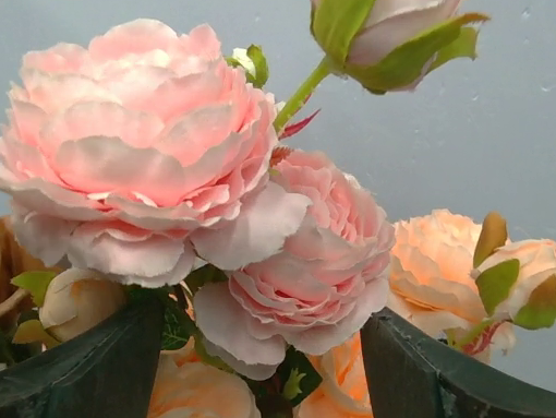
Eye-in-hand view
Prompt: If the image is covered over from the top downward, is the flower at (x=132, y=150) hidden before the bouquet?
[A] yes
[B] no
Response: [A]

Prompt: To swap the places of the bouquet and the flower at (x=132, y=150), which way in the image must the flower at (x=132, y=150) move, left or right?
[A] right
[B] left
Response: [A]

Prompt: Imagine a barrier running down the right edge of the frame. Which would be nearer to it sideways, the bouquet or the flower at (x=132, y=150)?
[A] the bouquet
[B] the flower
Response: [A]

